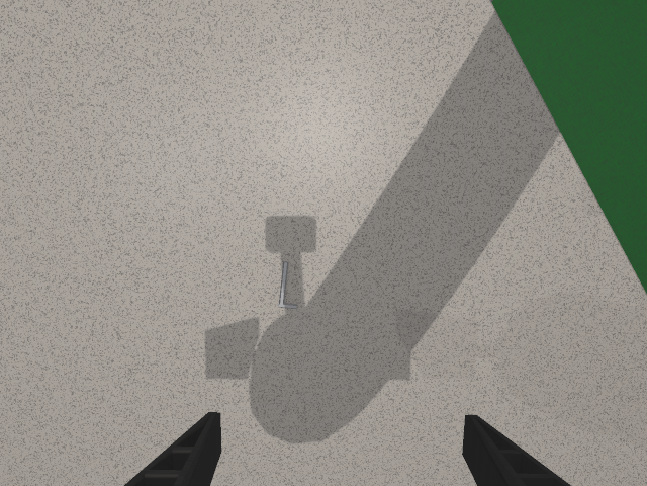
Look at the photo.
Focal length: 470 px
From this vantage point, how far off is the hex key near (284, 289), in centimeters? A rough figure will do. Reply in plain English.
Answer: The depth of the hex key near (284, 289) is 41 cm.
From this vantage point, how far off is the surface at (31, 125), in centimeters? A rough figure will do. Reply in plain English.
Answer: The depth of the surface at (31, 125) is 39 cm.
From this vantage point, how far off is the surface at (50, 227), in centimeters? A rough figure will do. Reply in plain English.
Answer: The depth of the surface at (50, 227) is 40 cm.
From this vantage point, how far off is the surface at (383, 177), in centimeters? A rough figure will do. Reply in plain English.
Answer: The depth of the surface at (383, 177) is 40 cm.
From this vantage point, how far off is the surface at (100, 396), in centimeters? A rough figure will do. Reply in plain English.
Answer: The depth of the surface at (100, 396) is 42 cm.
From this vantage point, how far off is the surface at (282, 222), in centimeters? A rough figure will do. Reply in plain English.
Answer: The depth of the surface at (282, 222) is 41 cm.
